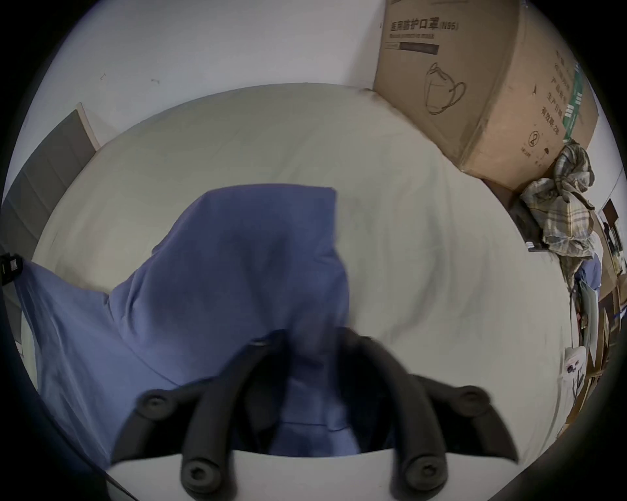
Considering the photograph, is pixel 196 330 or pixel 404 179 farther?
pixel 404 179

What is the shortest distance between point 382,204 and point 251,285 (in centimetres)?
16.0

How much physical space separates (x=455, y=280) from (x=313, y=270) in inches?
5.47

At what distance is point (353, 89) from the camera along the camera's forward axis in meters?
0.54

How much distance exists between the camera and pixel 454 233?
168 millimetres

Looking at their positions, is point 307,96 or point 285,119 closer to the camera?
point 285,119

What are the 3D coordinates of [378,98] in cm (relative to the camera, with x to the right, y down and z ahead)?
(18.7, -44.0, 39.7)

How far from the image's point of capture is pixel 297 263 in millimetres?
187

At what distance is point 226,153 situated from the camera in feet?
0.73

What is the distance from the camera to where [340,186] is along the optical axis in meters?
0.19

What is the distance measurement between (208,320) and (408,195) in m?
0.26

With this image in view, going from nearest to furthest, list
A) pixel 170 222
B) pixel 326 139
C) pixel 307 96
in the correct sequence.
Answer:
pixel 170 222 < pixel 326 139 < pixel 307 96

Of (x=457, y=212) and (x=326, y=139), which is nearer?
(x=457, y=212)

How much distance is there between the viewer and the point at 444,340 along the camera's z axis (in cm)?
10.9

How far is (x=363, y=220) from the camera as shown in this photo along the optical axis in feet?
0.54

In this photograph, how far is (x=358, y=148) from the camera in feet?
0.80

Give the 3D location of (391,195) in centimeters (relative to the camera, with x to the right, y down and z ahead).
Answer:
(8.7, -6.2, 19.0)

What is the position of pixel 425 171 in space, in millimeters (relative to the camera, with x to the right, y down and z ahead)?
(168, -120, 230)

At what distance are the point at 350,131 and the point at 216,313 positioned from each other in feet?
1.10

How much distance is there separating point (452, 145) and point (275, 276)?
38.9 cm

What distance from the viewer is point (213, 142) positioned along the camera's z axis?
24.6 centimetres

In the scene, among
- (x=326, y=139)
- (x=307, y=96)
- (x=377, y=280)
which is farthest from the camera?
(x=307, y=96)

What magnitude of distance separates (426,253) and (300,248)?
0.12 m
